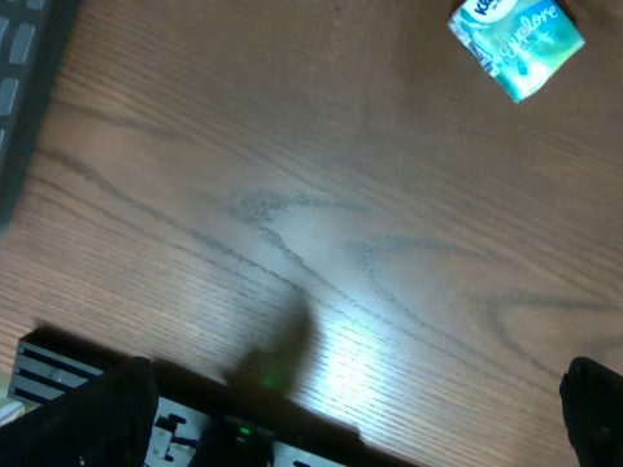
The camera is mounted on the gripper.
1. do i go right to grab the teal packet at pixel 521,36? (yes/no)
Yes.
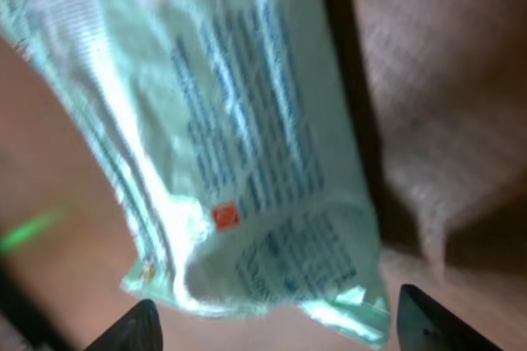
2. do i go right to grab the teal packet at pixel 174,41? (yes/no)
No.
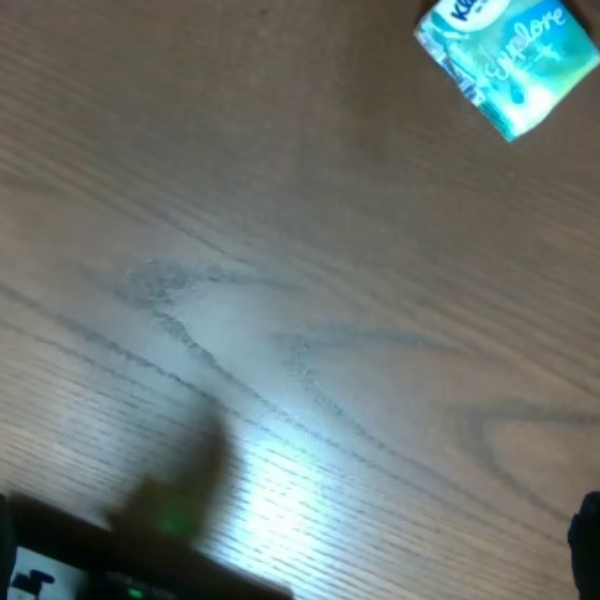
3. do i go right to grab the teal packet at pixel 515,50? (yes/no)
Yes.
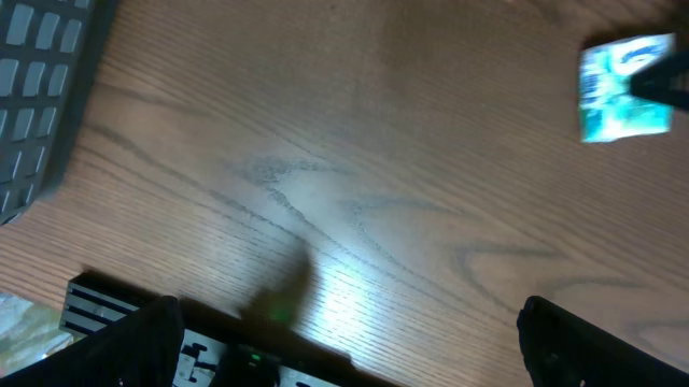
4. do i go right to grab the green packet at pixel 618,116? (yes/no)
Yes.
